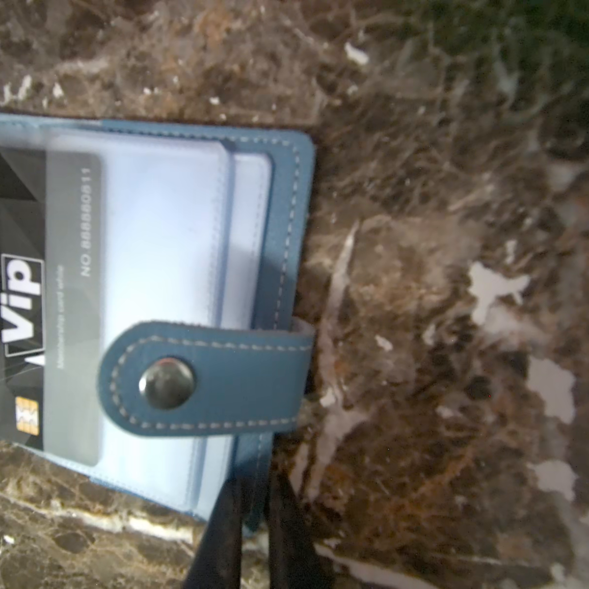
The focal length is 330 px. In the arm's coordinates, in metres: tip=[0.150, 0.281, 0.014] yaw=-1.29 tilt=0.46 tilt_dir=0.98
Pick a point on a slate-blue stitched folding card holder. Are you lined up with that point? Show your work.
Slate-blue stitched folding card holder: at (289, 204)
Going straight down, the gripper lands at: (249, 494)
Offset right in the picture ≈ 0.012 m
Offset up in the picture ≈ 0.074 m
Picture right, in the arm's axes = (cos(yaw), sin(yaw)) = (cos(-1.29), sin(-1.29)) = (0.277, -0.961)
Picture up, in the arm's axes = (-sin(yaw), cos(yaw)) = (0.961, 0.277)
Move = offset right * picture right + offset up * picture up = 0.012 * (0.277, -0.961) + 0.074 * (0.961, 0.277) = (0.074, 0.009) m
New position = tip + move = (0.150, 0.281) + (0.074, 0.009) = (0.224, 0.290) m
Length of the move = sqrt(0.074^2 + 0.009^2) = 0.075 m
Lined up (within 0.02 m)? 0.075 >= 0.02, so no
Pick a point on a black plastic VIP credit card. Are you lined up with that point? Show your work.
Black plastic VIP credit card: at (4, 255)
Going straight down, the gripper lands at: (249, 494)
Offset right in the picture ≈ -0.072 m
Offset up in the picture ≈ 0.064 m
Picture right, in the arm's axes = (cos(yaw), sin(yaw)) = (cos(-1.29), sin(-1.29)) = (0.277, -0.961)
Picture up, in the arm's axes = (-sin(yaw), cos(yaw)) = (0.961, 0.277)
Move = offset right * picture right + offset up * picture up = -0.072 * (0.277, -0.961) + 0.064 * (0.961, 0.277) = (0.042, 0.087) m
New position = tip + move = (0.150, 0.281) + (0.042, 0.087) = (0.192, 0.368) m
Length of the move = sqrt(0.042^2 + 0.087^2) = 0.097 m
Lined up (within 0.02 m)? 0.097 >= 0.02, so no
